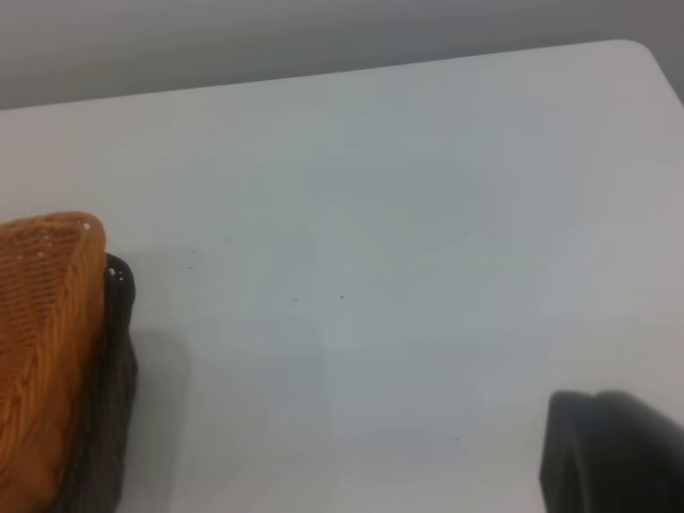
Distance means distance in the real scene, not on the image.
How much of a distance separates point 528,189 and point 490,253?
60mm

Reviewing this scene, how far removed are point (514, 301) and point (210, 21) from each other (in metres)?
0.343

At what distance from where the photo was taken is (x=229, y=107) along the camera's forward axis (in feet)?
1.608

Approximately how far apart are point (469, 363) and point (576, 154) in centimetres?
17.6

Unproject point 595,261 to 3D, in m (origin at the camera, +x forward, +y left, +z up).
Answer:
(0.369, -0.146, 0.000)

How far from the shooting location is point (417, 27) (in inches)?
21.54

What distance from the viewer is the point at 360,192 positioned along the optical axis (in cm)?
42.0

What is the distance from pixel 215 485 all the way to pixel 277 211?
17.8 centimetres

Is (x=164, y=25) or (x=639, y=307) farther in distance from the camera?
(x=164, y=25)

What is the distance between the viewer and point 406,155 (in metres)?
0.439

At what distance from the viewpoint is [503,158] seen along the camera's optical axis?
428 mm

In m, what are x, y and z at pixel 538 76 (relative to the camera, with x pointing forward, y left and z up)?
(0.481, -0.148, 0.136)

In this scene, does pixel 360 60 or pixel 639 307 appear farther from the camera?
pixel 360 60

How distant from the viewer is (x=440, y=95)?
0.478 meters

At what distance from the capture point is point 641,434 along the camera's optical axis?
103 millimetres

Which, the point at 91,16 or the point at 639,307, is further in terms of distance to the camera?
the point at 91,16

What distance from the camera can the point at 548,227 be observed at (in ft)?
1.270

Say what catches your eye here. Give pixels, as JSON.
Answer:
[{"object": "brown basket", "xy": [39, 353]}, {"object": "black basket", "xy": [112, 363]}]
